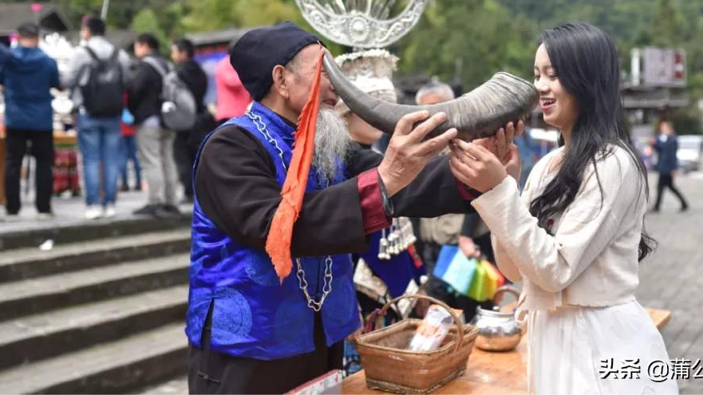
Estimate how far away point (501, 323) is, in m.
3.270
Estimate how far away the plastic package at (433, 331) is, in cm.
279.3
